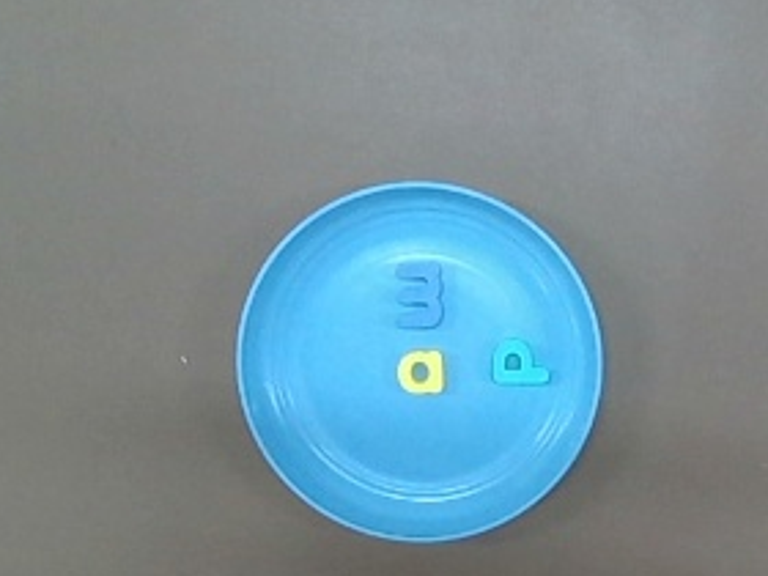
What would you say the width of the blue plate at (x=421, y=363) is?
19.7cm.
